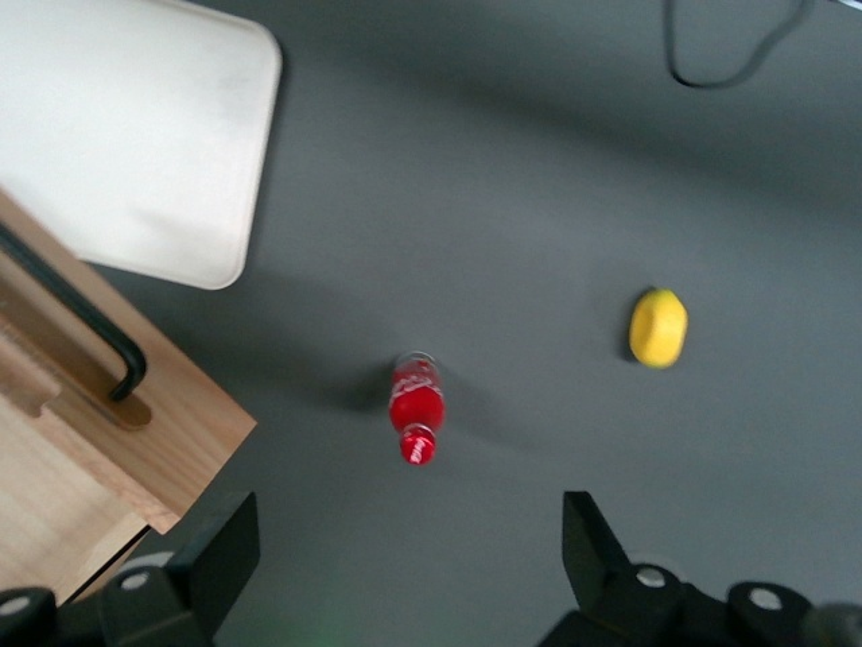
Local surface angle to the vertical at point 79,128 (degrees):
90
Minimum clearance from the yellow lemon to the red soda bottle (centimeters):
21.4
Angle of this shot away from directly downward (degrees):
14
